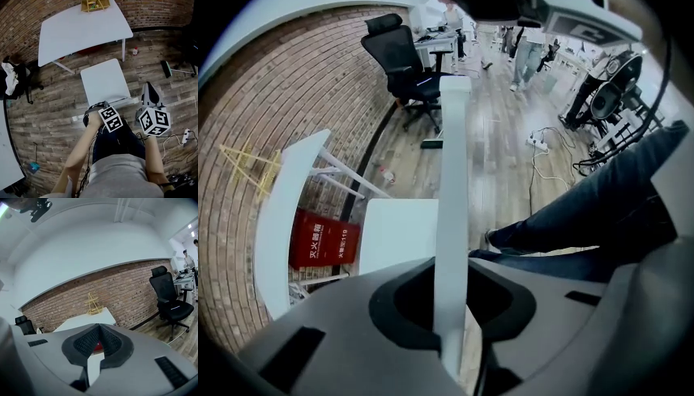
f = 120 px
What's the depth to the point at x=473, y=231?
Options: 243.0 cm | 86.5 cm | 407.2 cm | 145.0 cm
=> 86.5 cm
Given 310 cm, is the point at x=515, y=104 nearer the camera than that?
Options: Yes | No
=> Yes
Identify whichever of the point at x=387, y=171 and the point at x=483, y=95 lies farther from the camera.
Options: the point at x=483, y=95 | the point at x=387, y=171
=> the point at x=483, y=95
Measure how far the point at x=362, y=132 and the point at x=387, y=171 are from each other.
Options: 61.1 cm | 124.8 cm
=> 61.1 cm
